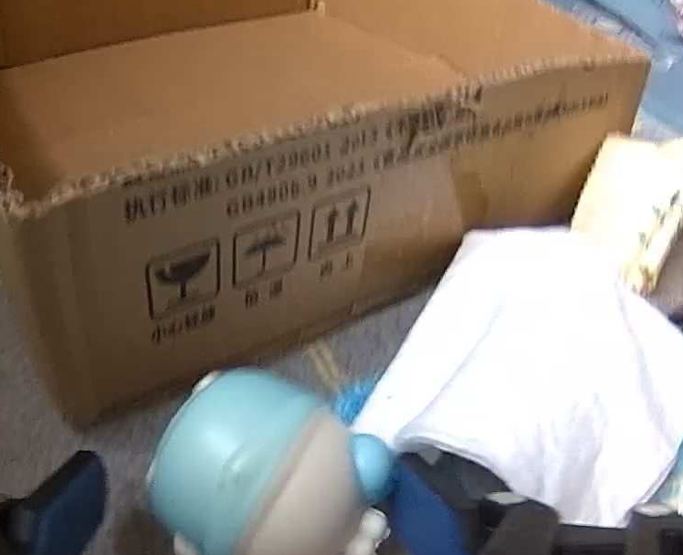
> Where along the depth axis is the spot at pixel (x=199, y=135), counting from the camera?
A. 44.3 cm
B. 17.7 cm
C. 11.2 cm
D. 28.0 cm
D
> How far does the blue round toy at (x=258, y=486) sit from the white cloth at (x=541, y=386)?
A. 14.0 cm
B. 7.1 cm
C. 27.6 cm
B
> how far away is the spot at pixel (x=341, y=158) from the camera in this shot
A. 10.5 cm
B. 17.6 cm
B
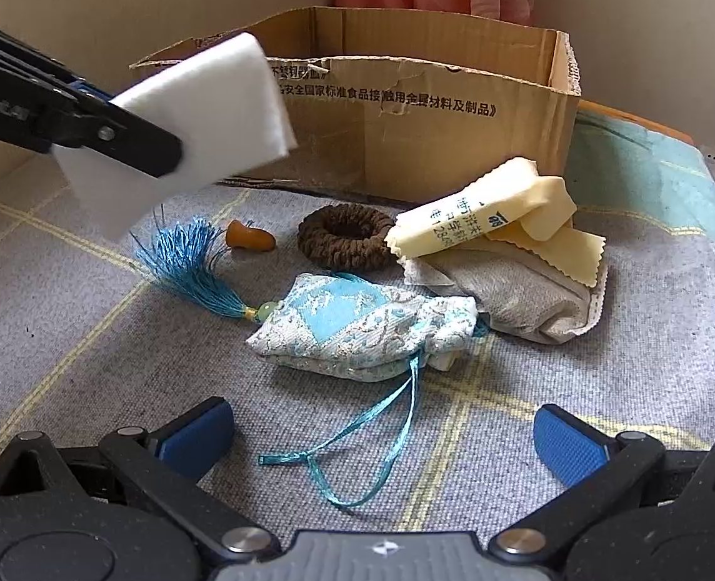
> Where along the depth axis is the spot at pixel (x=472, y=453), counting from the camera?
A. 21.0 cm
B. 14.3 cm
B
> How far does the grey pouch at (x=532, y=300) sit from the spot at pixel (x=297, y=183)?
A. 8.2 cm
B. 26.5 cm
C. 4.6 cm
D. 14.8 cm
D
> how far away is the blue patterned pouch at (x=364, y=328) from the camera in this shot
A. 30.2 cm
B. 15.3 cm
B
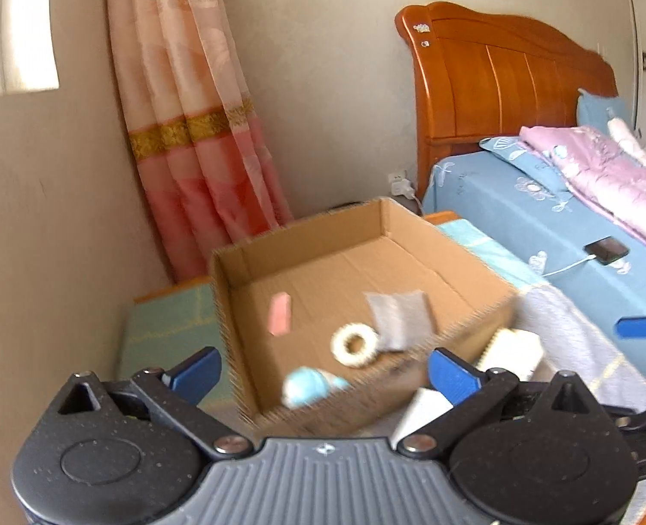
> Where along the depth axis is the spot at pixel (x=572, y=377), counting from the camera?
A. 1.9 cm
B. 7.4 cm
C. 3.0 cm
D. 4.7 cm
B
> How far does the spot at pixel (x=293, y=302) sit from the pink strip at (x=281, y=313)?
2.3 cm
> how far away is the spot at pixel (x=451, y=301) from the camera in this shot
A. 19.2 cm
B. 58.4 cm
C. 33.5 cm
D. 101.7 cm
C
